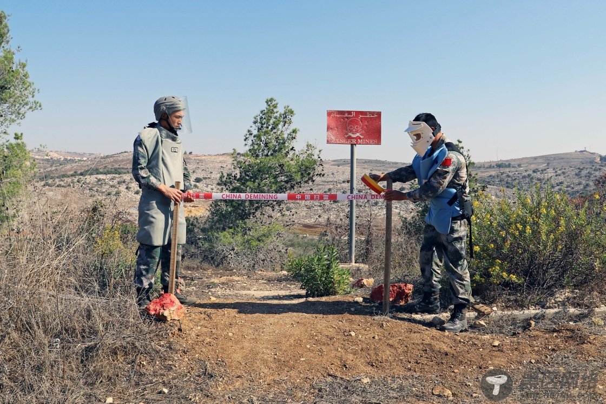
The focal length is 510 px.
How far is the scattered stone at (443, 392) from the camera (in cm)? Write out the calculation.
Edge pixels: (432, 390), (452, 393)
Real size: about 15.5 cm
Size in the image = sqrt((452 - 432)^2 + (393 - 390)^2) = 20 px
Distance = focal length * real size / size in the image = 510 * 15.5 / 20 = 395.2 cm
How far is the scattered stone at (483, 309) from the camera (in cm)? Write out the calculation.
Edge pixels: (472, 306), (492, 312)
Real size: about 22.4 cm
Size in the image = sqrt((492 - 472)^2 + (312 - 306)^2) = 21 px
Distance = focal length * real size / size in the image = 510 * 22.4 / 21 = 544.0 cm
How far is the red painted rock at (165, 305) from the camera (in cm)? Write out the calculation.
Edge pixels: (145, 307), (184, 307)
Real size: about 36.5 cm
Size in the image = 184 - 145 = 39 px
Distance = focal length * real size / size in the image = 510 * 36.5 / 39 = 477.3 cm
